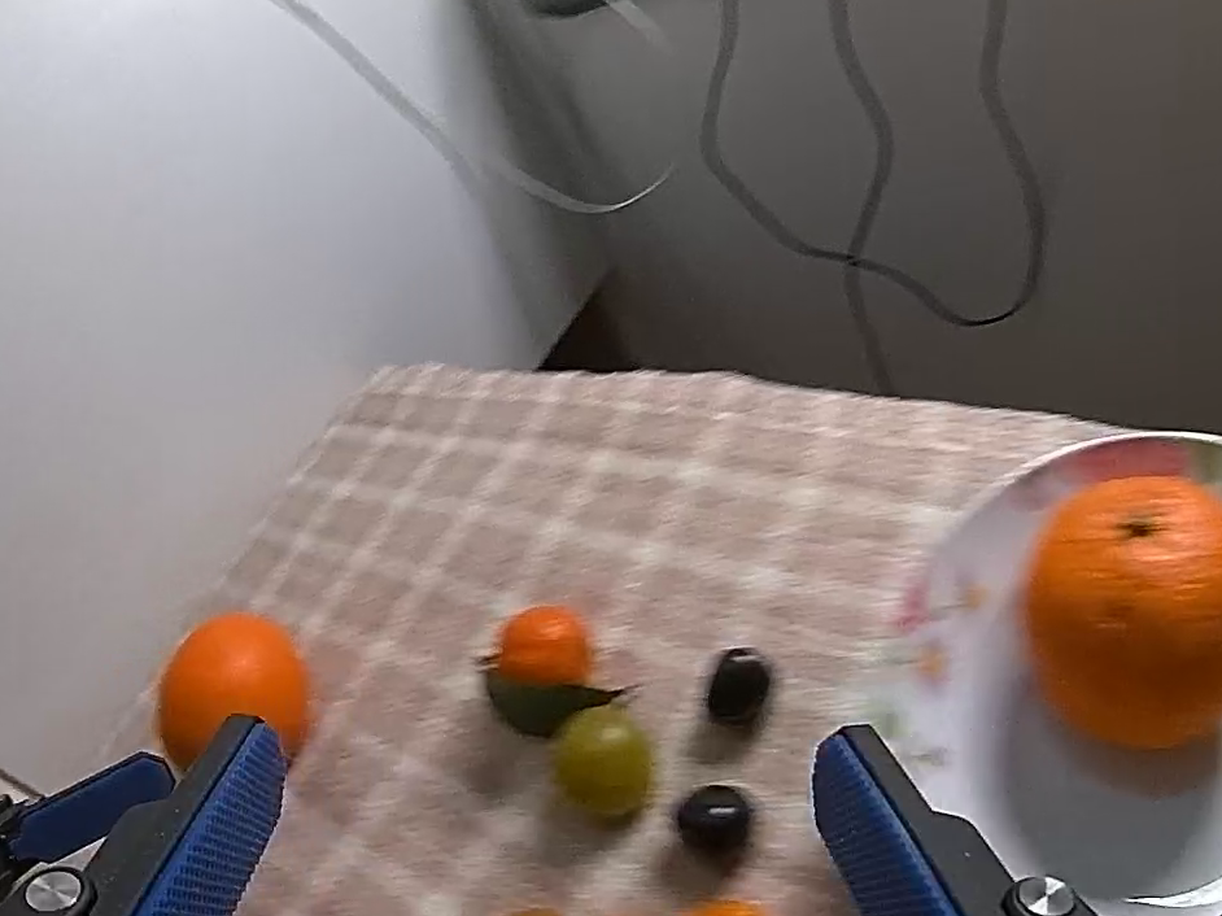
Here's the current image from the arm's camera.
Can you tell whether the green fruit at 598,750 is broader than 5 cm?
No
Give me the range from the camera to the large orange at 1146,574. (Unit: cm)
About 14.9 cm
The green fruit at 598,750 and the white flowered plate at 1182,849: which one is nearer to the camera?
The white flowered plate
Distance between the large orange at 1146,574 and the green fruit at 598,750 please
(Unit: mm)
About 162 mm
